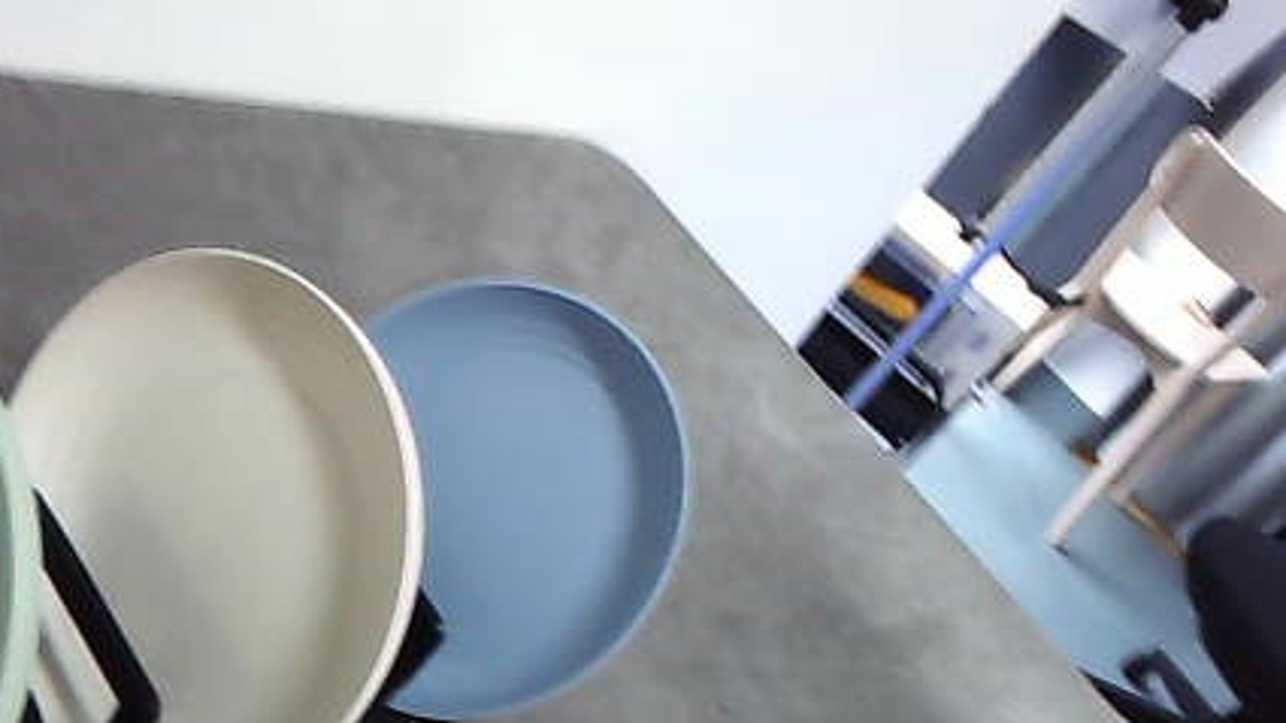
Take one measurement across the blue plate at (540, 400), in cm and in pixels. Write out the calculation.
Actual size ≈ 18.9 cm
Opposite edges: (525, 286), (545, 696)
Apparent size = √((545 − 525)² + (696 − 286)²) = 410 px
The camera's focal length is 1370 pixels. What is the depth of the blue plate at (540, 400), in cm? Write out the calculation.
Distance = focal length × actual size ÷ apparent size = 1370 × 18.9 ÷ 410 = 63.2 cm
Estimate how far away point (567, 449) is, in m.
0.612
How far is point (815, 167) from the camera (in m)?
1.445
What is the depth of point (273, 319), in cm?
49.1
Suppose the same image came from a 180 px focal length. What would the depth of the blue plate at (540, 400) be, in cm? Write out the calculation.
Distance = focal length × actual size ÷ apparent size = 180 × 18.9 ÷ 410 = 8.3 cm
